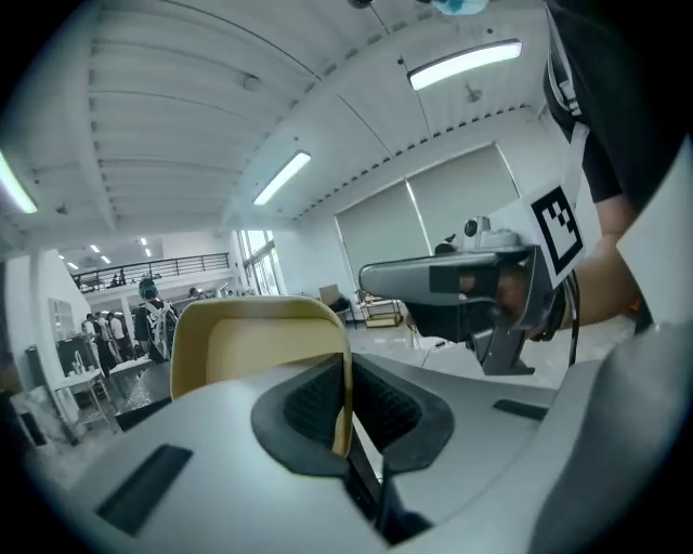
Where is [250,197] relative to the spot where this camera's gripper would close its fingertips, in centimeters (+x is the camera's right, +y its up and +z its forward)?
(-186.5, 156.8, 262.5)

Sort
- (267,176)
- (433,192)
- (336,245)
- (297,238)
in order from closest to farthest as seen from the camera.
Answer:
(267,176) → (433,192) → (336,245) → (297,238)

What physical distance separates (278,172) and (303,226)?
2.61 m

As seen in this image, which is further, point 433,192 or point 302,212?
point 302,212

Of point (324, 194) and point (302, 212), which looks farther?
point (302, 212)

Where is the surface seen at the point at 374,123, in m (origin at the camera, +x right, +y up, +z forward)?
(0.400, 2.193, 1.842)

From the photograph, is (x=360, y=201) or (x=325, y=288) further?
(x=325, y=288)

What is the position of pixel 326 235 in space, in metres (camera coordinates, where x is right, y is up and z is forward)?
(-0.522, 1.050, 4.191)

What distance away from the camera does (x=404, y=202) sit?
322.2cm

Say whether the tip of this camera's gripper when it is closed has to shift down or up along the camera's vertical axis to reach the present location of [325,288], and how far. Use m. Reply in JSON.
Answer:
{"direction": "down", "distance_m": 0.307}

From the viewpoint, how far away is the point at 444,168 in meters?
2.63

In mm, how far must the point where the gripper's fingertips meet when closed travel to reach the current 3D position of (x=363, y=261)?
3988

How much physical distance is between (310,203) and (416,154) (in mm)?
2691

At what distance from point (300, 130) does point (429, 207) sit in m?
2.70

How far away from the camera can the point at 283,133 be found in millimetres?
1617

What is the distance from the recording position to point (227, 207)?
244.9 cm

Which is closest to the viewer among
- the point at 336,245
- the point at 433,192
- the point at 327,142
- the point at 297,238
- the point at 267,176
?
the point at 327,142

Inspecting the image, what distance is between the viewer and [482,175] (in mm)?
2314

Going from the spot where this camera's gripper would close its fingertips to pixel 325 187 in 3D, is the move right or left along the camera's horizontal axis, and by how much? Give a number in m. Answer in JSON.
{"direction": "left", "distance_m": 0.476}

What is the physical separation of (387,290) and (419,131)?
3381mm

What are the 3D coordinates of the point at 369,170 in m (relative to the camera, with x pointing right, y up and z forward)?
(0.502, 2.260, 3.144)

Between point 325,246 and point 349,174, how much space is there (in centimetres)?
188.7

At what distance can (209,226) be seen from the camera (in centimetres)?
264.5

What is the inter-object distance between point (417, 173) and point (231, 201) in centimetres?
357.5

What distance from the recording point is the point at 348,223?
3977mm

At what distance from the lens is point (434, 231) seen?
121.24 inches

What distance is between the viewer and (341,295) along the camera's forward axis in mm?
4499
